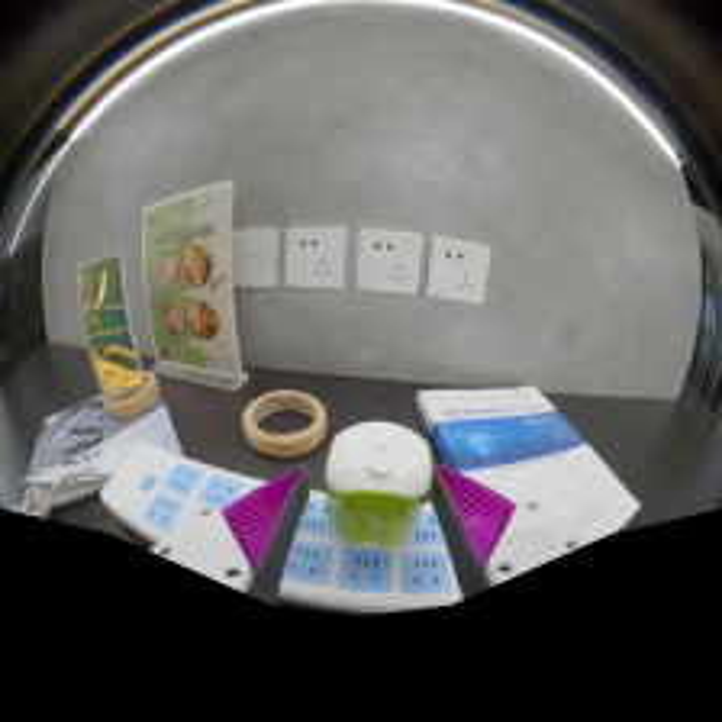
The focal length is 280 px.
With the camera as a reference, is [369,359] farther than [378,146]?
Yes

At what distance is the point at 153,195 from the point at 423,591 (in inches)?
26.28

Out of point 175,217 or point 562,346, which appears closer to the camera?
point 175,217

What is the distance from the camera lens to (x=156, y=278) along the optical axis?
1.190 feet

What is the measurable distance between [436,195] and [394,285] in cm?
14.5

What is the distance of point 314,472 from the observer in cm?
27.5

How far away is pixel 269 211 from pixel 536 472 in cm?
48.6

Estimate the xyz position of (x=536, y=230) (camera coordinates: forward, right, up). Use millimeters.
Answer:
(330, 264, 196)

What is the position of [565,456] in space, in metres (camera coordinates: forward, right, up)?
(0.264, 0.253, -0.119)

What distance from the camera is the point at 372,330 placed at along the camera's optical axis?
16.54 inches

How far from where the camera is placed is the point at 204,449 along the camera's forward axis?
281 mm

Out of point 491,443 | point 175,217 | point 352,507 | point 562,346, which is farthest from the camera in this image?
point 562,346

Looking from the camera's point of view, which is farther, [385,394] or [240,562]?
[385,394]

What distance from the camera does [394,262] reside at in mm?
374

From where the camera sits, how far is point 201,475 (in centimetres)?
20.7

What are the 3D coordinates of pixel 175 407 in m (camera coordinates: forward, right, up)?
(0.343, -0.271, -0.069)

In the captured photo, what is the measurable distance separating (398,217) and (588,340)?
400mm

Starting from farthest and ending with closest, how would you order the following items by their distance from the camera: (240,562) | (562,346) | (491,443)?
(562,346) → (491,443) → (240,562)

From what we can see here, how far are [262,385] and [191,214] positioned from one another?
28.7 cm

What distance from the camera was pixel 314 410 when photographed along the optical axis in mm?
341

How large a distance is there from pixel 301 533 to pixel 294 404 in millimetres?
200

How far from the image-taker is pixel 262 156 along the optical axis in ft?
1.046

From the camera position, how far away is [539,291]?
36.9 cm
